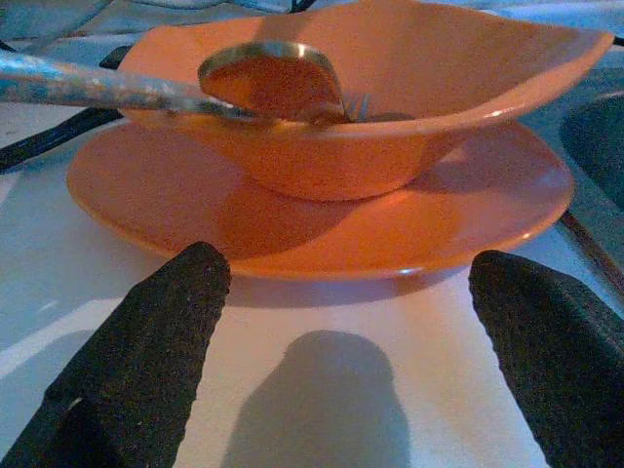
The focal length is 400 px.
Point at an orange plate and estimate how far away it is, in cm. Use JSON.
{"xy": [321, 224], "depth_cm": 16.2}
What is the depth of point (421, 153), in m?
0.134
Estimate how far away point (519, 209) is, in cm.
15.1
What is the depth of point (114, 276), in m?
0.154
